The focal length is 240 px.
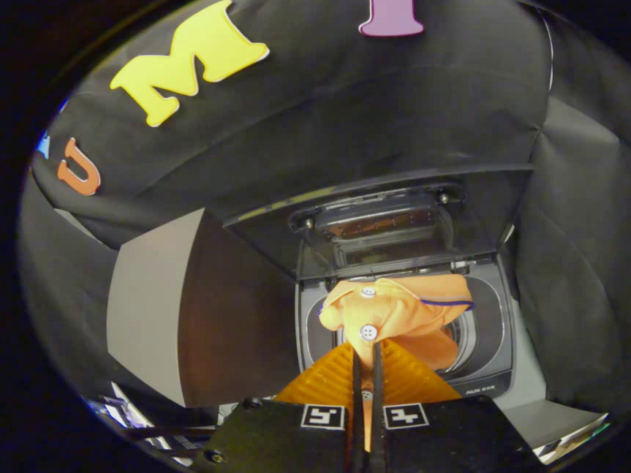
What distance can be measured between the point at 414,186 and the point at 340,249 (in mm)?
88

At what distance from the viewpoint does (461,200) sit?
13.3cm

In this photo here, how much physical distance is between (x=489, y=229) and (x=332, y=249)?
0.446ft

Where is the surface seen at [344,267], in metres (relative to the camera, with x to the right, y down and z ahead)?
(0.028, 0.035, 0.224)

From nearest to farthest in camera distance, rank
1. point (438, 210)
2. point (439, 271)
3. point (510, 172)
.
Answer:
point (510, 172)
point (438, 210)
point (439, 271)

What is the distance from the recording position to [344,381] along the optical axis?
8.5cm

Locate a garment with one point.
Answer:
(400, 319)

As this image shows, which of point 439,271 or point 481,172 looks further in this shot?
point 439,271

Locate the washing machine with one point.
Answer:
(491, 347)

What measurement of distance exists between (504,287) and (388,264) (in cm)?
12.4

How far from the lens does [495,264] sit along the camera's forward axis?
18.8 cm

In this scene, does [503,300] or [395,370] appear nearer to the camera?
[395,370]

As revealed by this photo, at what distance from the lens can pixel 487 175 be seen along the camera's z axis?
109 millimetres

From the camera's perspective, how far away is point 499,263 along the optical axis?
0.597 ft

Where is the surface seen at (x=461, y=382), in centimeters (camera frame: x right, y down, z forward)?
(12.9, 16.3, 15.0)

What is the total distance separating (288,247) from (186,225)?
0.325 ft

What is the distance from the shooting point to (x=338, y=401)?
0.07 m

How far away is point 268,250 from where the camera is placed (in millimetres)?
198

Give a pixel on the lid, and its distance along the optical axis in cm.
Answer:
[378,209], 14.7 cm

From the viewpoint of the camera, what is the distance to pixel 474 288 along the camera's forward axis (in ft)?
0.64
